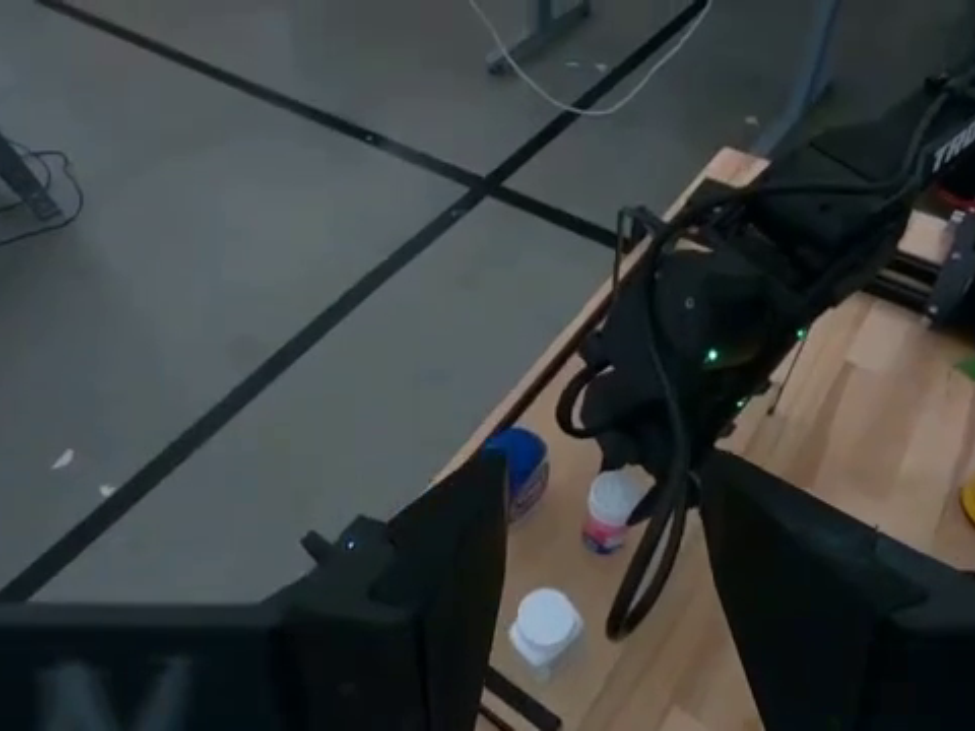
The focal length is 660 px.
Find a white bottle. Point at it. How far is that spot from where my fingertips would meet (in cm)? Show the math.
Where the fingertips would meet: pixel (615, 486), depth ≈ 11.0 cm
White bottle: pixel (547, 622), depth ≈ 44.2 cm
Ahead = object depth - fingertip depth = 44.2 - 11.0 = 33.2 cm
Right of the fingertips ≈ -1.5 cm
Down from the fingertips ≈ 15.0 cm
Distance = √(ahead² + right² + down²) = √(33.2² + (-1.5)² + 15.0²) = 36.5 cm
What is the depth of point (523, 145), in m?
2.459
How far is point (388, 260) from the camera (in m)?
2.076
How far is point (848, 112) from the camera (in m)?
2.516
